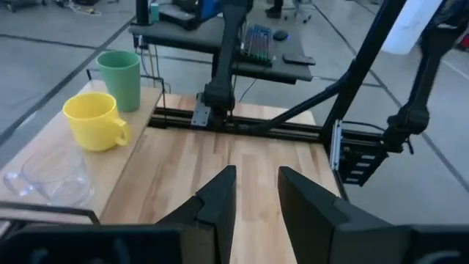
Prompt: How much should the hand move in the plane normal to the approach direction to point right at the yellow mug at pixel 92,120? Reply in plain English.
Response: Go 26.3 centimetres to the left and 6.3 centimetres down.

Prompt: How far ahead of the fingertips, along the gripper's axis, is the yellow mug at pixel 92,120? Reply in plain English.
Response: Roughly 29.9 centimetres ahead of the tips.

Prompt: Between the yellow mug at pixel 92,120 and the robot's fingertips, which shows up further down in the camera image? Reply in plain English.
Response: In the camera image, the robot's fingertips appear further down.

